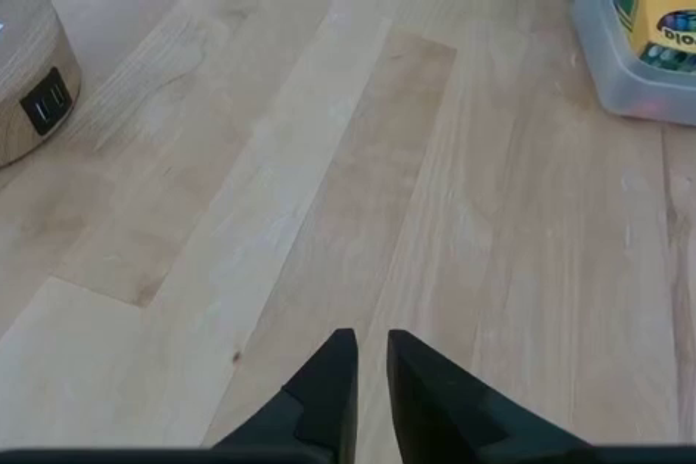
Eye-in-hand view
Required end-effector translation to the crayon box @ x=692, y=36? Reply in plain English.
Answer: 20.1 centimetres to the right, 9.0 centimetres up and 21.2 centimetres forward, relative to the hand.
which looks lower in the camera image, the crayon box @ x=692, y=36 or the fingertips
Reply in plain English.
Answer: The fingertips are lower in the camera image.
